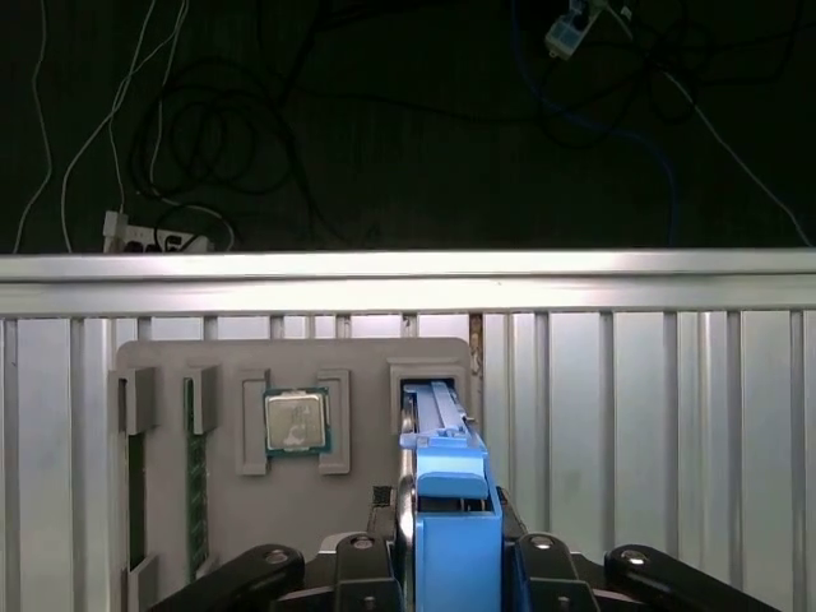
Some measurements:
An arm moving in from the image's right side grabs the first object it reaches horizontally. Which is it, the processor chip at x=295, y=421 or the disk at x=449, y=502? The disk
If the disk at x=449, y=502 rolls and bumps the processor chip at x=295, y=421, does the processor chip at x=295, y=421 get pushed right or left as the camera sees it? Left
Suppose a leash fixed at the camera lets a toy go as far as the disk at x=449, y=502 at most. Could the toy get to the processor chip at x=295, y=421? No
